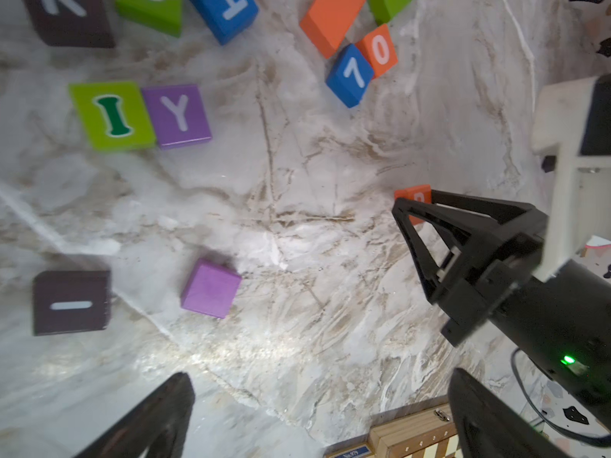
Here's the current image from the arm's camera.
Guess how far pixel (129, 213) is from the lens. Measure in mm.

Approximately 162 mm.

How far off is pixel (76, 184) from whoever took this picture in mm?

Around 150 mm.

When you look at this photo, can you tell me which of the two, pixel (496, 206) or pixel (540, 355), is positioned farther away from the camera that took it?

Farther: pixel (496, 206)

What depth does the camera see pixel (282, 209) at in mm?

The depth is 206 mm.

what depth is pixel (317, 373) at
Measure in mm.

Approximately 243 mm.

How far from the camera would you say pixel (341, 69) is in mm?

Maybe 197 mm.

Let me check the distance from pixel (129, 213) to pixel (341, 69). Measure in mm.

Looks like 173 mm.

